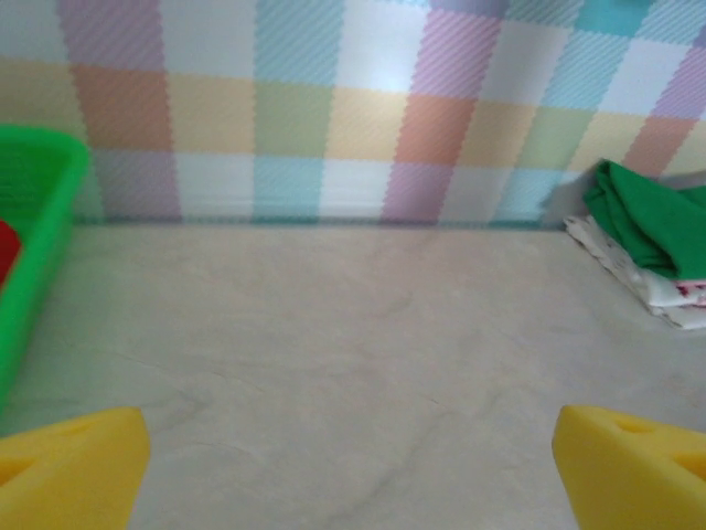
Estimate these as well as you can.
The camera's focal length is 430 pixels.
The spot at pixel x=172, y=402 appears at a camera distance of 341 mm.
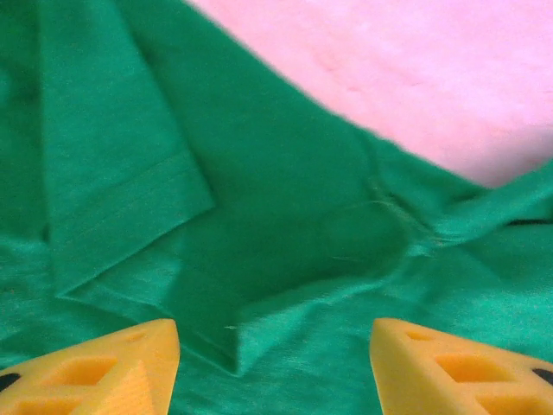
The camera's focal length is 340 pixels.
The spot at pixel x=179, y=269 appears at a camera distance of 129 mm.
